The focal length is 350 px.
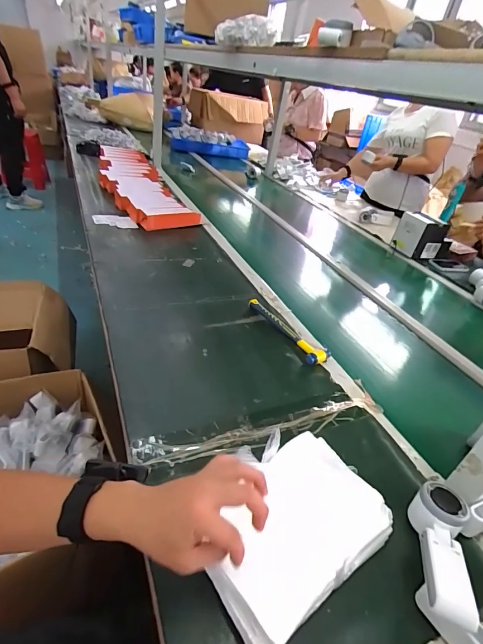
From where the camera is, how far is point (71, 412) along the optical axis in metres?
1.010

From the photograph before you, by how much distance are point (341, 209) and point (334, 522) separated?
5.711ft

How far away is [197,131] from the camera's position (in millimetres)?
2406

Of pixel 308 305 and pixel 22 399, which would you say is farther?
pixel 308 305

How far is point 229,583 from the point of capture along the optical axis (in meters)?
0.363

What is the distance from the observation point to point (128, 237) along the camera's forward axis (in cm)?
112.7

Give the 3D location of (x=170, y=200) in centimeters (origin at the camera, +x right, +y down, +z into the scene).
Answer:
(-26.0, -44.6, 129.5)

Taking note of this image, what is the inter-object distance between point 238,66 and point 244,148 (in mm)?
1446

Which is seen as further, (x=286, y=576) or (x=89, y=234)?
(x=89, y=234)

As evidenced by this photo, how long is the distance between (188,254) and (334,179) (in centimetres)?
140.1

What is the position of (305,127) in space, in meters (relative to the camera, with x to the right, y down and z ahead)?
(0.444, -1.339, 2.440)

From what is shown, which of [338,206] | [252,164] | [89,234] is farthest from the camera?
[252,164]

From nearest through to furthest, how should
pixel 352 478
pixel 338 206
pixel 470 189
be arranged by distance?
pixel 352 478 → pixel 470 189 → pixel 338 206

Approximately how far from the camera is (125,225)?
120.1 centimetres

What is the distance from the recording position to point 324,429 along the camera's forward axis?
23.30 inches

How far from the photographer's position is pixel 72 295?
1974 millimetres

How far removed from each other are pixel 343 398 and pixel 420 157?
1.606 m

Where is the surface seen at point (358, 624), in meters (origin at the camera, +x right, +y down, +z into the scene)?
(0.127, 0.327, 0.383)

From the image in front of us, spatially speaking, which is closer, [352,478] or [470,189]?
[352,478]

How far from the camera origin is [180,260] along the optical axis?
40.97 inches

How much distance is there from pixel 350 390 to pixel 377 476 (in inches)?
7.70

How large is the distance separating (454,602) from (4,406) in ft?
3.397

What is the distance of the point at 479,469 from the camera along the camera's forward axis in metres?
0.459
